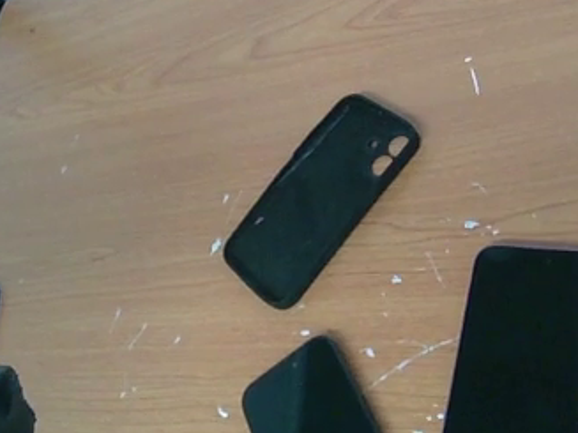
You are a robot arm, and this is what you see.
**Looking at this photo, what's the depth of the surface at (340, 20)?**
21.4 inches.

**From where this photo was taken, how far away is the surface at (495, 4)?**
18.4 inches.

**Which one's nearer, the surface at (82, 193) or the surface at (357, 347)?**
The surface at (357, 347).

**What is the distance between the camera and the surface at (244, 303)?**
18.8 inches.

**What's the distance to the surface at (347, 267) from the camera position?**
17.5 inches.

